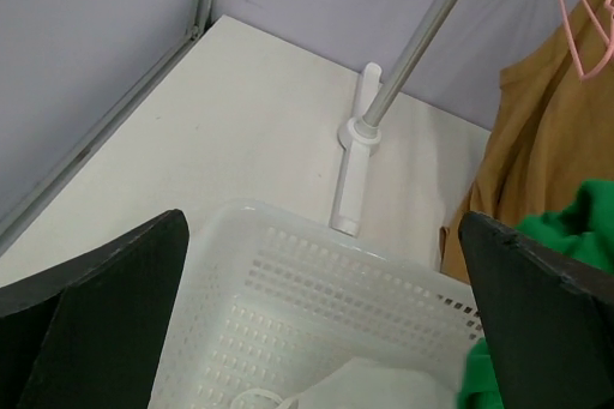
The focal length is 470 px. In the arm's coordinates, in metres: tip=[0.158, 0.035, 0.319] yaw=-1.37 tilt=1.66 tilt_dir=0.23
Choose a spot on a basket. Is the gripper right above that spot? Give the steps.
Basket: at (309, 283)
Where the gripper would land: below the image
Error right in the image ~ 0.070 m
Error up in the image ~ 0.146 m
Image right, in the arm's axes = (cos(yaw), sin(yaw)) = (cos(-1.37), sin(-1.37)) = (0.199, -0.980)
Image up, in the arm's axes = (-sin(yaw), cos(yaw)) = (0.980, 0.199)
Move = error right * image right + error up * image up = 0.070 * (0.199, -0.980) + 0.146 * (0.980, 0.199) = (0.157, -0.040) m
New position = tip + move = (0.158, 0.035) + (0.157, -0.040) = (0.315, -0.005) m
Distance to move = sqrt(0.157**2 + (-0.040)**2) = 0.162 m
Lined up (within 0.02 m)? 0.162 >= 0.02, so no
